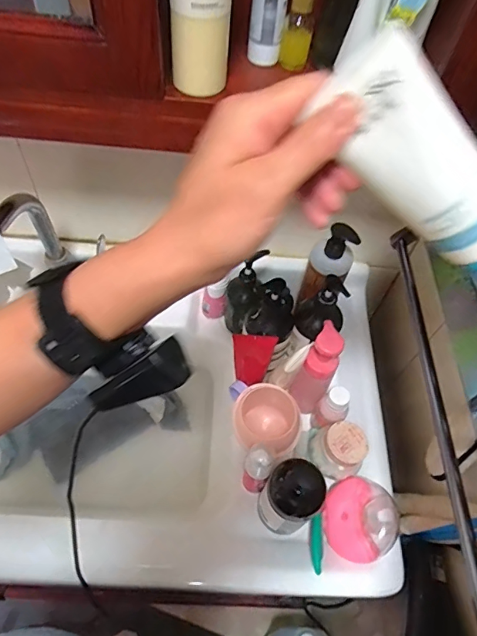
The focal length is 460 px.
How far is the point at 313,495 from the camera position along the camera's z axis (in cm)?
52.9

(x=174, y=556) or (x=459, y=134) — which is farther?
(x=174, y=556)

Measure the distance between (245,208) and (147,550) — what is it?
51.8 centimetres

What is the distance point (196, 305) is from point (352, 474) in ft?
1.17

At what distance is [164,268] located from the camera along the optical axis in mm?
243

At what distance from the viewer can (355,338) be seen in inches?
29.09

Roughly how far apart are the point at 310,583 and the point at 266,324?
1.108 feet

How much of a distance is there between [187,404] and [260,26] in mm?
597

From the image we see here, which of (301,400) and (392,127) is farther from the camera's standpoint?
(301,400)

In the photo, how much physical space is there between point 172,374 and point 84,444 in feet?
1.80

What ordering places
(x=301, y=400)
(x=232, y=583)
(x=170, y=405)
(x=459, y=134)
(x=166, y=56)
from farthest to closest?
(x=170, y=405) > (x=301, y=400) > (x=232, y=583) > (x=166, y=56) > (x=459, y=134)

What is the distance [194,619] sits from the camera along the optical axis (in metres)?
1.22

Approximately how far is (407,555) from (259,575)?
0.670 feet

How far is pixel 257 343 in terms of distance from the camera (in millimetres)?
624

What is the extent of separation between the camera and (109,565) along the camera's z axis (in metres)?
0.55

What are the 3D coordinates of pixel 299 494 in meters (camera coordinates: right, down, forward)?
(0.069, 0.199, 0.523)

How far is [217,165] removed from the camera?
22.2 cm

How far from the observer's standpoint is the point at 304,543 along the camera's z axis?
61.1 centimetres

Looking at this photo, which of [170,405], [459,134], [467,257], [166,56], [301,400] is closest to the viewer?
[459,134]

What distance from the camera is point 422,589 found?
57.6 cm

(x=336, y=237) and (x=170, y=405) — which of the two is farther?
(x=170, y=405)

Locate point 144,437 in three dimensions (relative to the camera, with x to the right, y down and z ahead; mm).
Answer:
(-162, 205, 797)

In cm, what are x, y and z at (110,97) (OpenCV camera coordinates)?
(-12.0, -20.6, 43.3)
